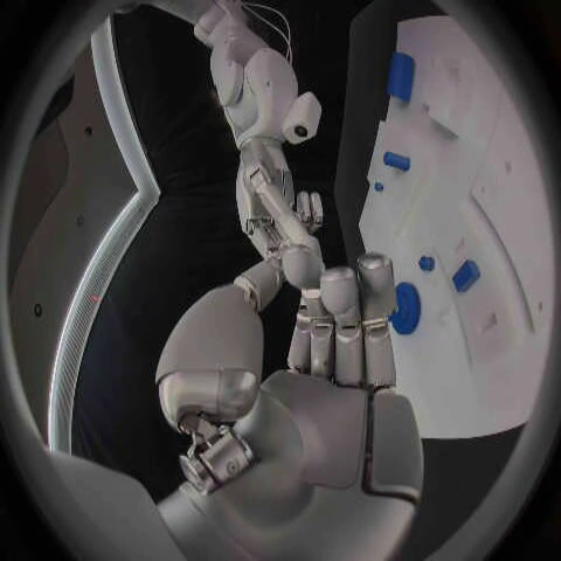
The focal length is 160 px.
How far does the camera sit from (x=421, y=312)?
0.156 meters

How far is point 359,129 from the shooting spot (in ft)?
1.088

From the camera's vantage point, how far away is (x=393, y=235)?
226 millimetres

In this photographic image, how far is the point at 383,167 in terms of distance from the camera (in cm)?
22.0

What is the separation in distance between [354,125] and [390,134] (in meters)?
0.260

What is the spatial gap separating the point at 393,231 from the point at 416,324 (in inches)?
5.12

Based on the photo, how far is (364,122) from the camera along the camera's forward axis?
0.297 metres

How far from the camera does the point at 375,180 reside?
258 millimetres

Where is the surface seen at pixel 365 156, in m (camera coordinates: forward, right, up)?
(0.326, 0.214, 0.255)

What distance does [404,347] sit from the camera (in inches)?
7.38

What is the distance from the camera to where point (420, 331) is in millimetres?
155

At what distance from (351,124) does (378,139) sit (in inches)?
9.66

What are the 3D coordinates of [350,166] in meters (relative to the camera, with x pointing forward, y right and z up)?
(0.449, 0.227, 0.304)

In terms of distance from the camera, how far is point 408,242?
0.605 feet

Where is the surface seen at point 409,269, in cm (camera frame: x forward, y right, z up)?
(18.6, 18.5, 1.2)
